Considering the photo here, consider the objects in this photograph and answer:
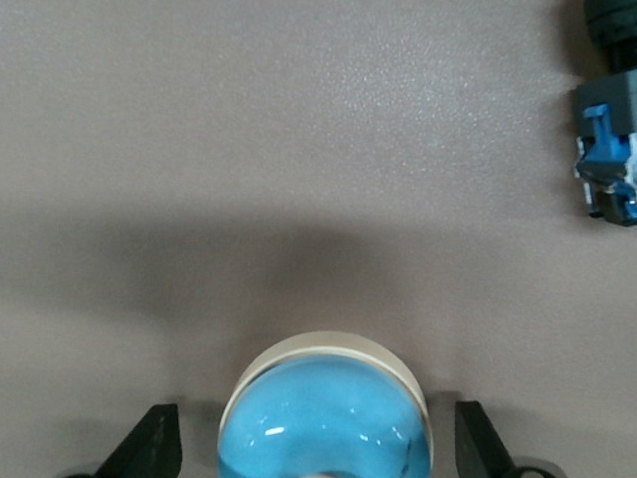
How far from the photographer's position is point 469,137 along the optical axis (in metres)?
0.140

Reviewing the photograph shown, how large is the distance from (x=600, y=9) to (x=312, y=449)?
0.130 metres

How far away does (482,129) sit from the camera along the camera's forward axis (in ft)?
0.457

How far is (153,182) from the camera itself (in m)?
0.147

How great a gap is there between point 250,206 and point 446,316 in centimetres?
6.8

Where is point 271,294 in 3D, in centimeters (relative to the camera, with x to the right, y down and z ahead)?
(-1.4, 1.7, 15.0)

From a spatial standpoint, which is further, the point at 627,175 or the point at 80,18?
the point at 80,18

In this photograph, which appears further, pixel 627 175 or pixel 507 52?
pixel 507 52

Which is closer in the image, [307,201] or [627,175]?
[627,175]

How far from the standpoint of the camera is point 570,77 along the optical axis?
0.445 feet

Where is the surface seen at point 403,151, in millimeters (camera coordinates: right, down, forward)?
(25, -26, 142)

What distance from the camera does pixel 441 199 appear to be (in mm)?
143

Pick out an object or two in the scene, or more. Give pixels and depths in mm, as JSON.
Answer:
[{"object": "blue bell", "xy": [325, 429], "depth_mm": 121}]

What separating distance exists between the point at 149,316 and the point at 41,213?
4.4 centimetres

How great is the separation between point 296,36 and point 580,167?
3.55 inches

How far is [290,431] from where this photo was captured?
0.403ft

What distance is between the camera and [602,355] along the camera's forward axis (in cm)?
14.6

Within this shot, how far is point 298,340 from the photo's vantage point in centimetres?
14.8
